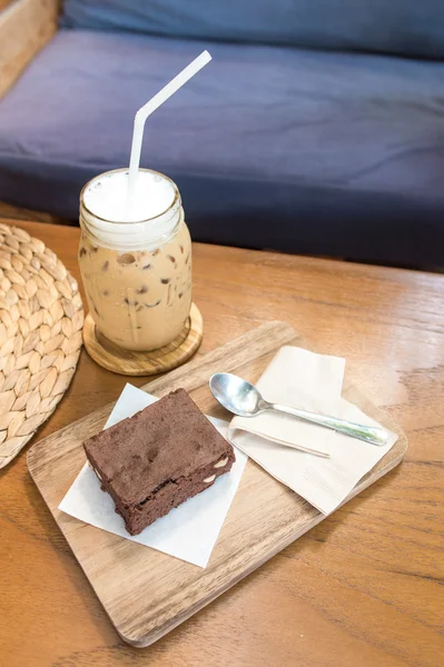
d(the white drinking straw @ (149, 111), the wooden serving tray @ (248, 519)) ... 29.5 cm
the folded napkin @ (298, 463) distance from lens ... 64.9 cm
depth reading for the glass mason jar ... 66.0 cm
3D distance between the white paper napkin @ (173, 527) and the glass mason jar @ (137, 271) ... 18.7 cm
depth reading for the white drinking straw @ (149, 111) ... 62.7 cm
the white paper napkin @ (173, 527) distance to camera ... 61.8 cm
